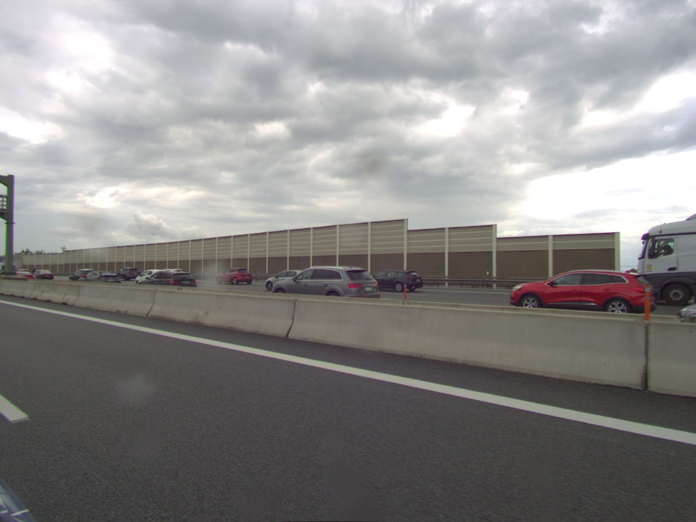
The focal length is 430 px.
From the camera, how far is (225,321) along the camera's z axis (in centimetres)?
1032

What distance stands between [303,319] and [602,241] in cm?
2762

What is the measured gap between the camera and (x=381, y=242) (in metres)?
41.0

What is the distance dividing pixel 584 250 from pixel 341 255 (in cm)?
2153

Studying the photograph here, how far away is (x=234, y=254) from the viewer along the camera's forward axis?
5765 centimetres

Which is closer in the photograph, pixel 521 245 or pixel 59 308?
pixel 59 308

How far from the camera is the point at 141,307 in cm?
1309

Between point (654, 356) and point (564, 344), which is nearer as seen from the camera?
point (654, 356)

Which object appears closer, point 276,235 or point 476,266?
point 476,266

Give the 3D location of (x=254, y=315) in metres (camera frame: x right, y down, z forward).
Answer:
(-2.13, 1.21, 9.79)

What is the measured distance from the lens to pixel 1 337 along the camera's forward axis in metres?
9.40

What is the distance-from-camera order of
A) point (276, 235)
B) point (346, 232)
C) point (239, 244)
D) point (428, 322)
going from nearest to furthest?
point (428, 322) → point (346, 232) → point (276, 235) → point (239, 244)

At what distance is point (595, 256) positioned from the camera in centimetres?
2985

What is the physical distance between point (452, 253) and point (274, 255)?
2312 cm

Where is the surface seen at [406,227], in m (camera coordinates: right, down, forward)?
(5.29, -2.93, 39.31)

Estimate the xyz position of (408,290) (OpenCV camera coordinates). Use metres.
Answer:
(1.67, 0.81, 12.15)

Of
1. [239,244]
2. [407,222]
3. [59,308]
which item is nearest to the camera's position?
[59,308]

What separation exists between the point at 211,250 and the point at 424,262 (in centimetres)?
3567

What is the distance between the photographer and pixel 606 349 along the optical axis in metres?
5.61

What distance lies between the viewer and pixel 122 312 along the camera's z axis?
1368 centimetres

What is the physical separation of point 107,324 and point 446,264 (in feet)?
95.1

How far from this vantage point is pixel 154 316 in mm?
12391

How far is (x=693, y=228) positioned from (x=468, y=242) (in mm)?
17479
